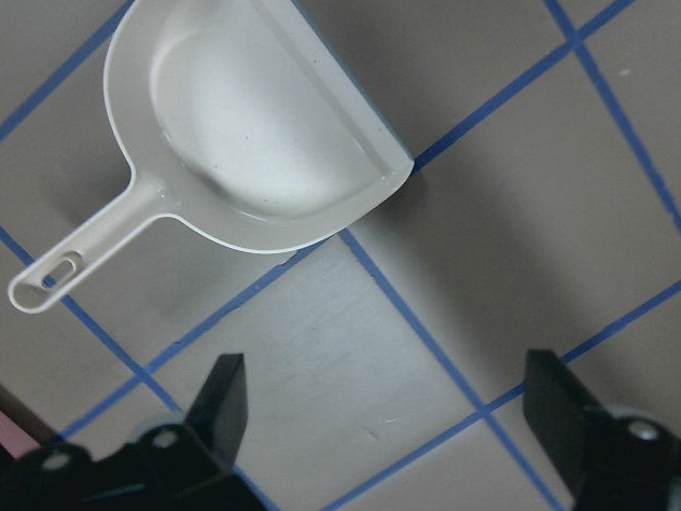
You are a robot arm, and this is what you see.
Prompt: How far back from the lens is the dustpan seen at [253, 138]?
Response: around 0.416m

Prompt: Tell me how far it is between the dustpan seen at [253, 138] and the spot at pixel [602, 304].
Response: around 0.347m

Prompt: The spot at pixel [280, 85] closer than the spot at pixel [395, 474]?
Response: yep

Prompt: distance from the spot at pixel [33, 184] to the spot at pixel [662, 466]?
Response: around 0.487m

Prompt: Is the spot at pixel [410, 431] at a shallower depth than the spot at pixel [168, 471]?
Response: nope

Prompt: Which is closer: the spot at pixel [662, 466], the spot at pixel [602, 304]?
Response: the spot at pixel [662, 466]

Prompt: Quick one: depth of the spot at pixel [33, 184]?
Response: around 0.437m

